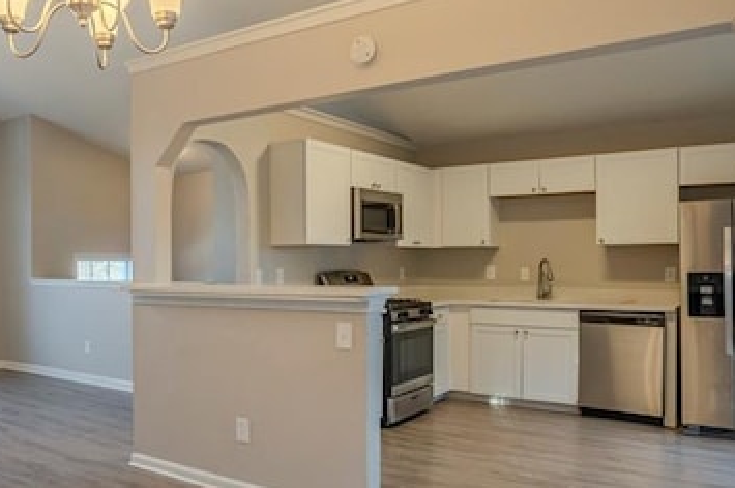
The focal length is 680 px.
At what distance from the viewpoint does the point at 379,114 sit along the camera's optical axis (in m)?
6.37

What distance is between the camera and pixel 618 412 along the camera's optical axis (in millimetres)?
5684

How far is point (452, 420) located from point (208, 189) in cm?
432

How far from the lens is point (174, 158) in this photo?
407 centimetres

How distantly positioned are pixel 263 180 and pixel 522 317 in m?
2.51

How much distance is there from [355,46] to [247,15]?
177 centimetres

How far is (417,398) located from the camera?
546 centimetres

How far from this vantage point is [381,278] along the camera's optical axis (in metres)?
6.71

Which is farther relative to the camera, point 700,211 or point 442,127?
point 442,127

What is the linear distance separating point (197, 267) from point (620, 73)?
5.06m

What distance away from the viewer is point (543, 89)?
5.79 metres

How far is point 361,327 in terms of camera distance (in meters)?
3.24

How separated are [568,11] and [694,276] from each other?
330cm

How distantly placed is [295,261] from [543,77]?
2.41 m

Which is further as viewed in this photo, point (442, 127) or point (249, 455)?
point (442, 127)

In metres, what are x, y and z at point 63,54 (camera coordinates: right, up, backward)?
(-2.65, 1.66, -5.61)

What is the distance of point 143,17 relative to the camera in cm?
474

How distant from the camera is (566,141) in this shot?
661 centimetres

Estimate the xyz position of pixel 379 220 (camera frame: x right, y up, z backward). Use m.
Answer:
(0.08, 0.20, -5.91)

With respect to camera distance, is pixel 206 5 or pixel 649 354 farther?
pixel 649 354

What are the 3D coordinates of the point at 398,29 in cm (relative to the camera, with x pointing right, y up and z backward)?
(12, 95, -311)

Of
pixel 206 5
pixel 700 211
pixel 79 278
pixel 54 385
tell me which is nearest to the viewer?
pixel 206 5

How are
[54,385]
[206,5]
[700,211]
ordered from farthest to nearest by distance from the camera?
[54,385]
[700,211]
[206,5]
